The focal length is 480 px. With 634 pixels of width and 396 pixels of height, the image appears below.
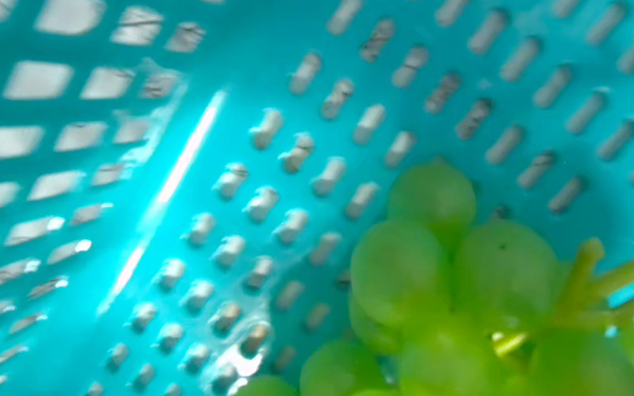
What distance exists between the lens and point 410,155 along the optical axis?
110mm

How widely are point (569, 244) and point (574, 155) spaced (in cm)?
2.0

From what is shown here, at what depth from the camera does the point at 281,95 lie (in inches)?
4.33

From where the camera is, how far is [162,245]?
0.416ft

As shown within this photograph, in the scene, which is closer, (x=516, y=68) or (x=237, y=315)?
(x=516, y=68)

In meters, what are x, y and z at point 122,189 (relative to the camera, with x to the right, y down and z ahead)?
(-0.044, -0.002, 0.111)

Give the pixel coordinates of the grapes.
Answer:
[450,375]

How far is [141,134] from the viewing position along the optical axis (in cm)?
10.3

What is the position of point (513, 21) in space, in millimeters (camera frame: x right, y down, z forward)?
(41, -35, 99)

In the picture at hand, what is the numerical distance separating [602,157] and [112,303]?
12.7 centimetres

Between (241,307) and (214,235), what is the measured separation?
20 mm

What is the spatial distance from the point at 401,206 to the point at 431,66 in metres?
0.030

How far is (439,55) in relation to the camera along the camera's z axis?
103mm

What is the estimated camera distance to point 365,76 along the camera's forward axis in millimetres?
106

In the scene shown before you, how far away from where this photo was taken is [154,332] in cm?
13.6

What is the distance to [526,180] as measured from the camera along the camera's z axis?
108 millimetres

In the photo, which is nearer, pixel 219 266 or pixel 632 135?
pixel 632 135
